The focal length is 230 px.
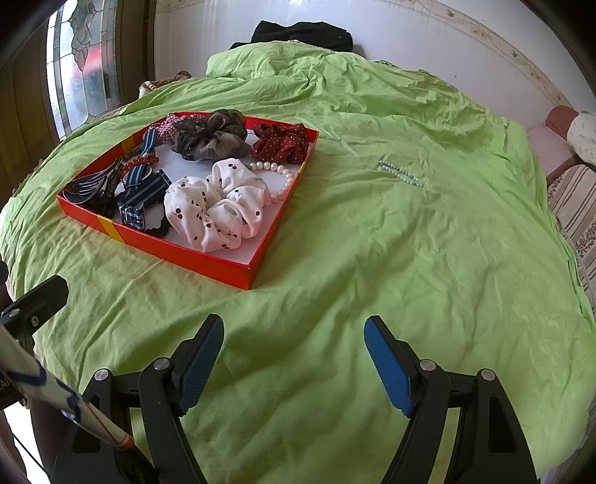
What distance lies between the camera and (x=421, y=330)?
0.146 m

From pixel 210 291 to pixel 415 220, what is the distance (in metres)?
0.227

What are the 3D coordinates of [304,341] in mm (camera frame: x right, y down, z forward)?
(6, 52, 135)

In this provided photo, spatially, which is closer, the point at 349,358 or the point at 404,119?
the point at 349,358

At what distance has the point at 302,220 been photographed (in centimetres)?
20.9

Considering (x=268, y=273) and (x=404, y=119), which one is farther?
(x=404, y=119)

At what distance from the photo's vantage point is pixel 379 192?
262mm

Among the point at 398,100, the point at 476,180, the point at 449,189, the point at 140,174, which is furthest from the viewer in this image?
the point at 398,100

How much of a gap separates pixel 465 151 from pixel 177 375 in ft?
2.214

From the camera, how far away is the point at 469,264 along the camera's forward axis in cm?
20.7

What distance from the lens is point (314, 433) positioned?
9.9cm

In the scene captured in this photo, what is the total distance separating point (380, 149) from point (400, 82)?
271 millimetres

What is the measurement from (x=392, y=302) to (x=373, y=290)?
0.018 meters

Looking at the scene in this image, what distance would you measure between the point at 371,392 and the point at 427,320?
7.7cm

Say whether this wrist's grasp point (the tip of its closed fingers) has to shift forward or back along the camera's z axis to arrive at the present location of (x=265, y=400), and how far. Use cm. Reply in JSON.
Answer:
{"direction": "back", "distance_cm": 1.8}

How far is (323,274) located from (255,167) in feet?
0.512

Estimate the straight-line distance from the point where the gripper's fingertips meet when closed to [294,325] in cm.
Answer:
0.9

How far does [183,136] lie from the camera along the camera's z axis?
0.219 m

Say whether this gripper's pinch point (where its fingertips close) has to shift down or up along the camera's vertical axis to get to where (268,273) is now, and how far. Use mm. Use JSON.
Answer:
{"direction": "up", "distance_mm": 25}

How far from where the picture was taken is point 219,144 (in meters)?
0.222

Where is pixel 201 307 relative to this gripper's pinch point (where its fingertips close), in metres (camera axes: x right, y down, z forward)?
(-0.059, -0.005, 0.004)

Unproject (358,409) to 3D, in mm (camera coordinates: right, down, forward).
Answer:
(37, 88, 107)

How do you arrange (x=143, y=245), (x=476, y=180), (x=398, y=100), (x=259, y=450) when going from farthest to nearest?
(x=398, y=100) > (x=476, y=180) > (x=143, y=245) > (x=259, y=450)

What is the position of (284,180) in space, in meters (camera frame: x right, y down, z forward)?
(-0.011, -0.084, 0.242)

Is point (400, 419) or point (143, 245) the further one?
point (143, 245)

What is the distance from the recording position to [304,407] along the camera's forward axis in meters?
0.110

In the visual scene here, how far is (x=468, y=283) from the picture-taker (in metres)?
0.187
